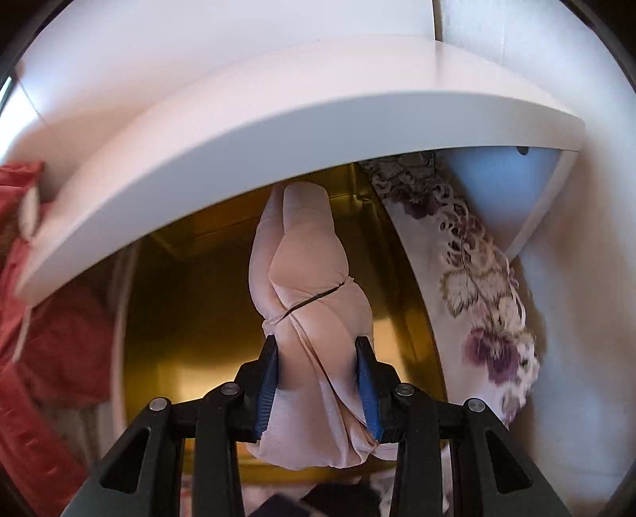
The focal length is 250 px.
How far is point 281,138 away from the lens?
8.4cm

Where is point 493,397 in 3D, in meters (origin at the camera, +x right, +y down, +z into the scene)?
(0.156, 0.111, 0.149)

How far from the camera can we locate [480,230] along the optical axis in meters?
0.223

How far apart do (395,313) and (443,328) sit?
4.8 centimetres

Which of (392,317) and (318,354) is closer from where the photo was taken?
(318,354)

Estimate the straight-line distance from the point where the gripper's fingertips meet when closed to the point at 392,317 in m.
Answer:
0.106

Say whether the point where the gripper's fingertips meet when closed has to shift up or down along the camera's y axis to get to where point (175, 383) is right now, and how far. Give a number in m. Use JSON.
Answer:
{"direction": "down", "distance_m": 0.089}

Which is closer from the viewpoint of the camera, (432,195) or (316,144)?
(316,144)

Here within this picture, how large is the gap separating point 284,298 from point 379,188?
22.6 cm

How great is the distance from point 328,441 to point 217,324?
193mm

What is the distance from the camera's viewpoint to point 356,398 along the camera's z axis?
9.9cm

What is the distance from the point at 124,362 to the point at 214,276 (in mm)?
153

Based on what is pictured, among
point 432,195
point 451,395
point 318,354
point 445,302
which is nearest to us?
point 318,354

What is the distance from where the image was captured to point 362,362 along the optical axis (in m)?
0.094

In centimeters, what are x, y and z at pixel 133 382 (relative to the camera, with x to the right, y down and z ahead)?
(-19.0, 11.8, 18.3)

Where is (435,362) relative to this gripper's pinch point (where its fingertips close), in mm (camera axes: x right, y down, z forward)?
(80, 26, 13)

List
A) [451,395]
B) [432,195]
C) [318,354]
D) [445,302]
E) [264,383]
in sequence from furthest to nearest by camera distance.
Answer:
[432,195] > [445,302] > [451,395] > [318,354] > [264,383]

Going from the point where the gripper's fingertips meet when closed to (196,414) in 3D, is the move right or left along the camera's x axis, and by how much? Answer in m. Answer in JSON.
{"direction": "left", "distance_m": 0.039}

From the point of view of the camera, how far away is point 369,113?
7.8cm

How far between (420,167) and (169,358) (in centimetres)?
40.4

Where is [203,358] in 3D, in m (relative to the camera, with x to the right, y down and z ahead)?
(-0.120, 0.094, 0.231)

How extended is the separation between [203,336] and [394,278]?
20.8 cm

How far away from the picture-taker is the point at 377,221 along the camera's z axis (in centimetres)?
24.4

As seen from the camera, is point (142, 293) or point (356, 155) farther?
point (142, 293)

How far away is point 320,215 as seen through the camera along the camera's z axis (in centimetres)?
14.0

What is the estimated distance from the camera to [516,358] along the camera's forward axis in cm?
15.8

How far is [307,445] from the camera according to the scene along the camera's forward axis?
95 mm
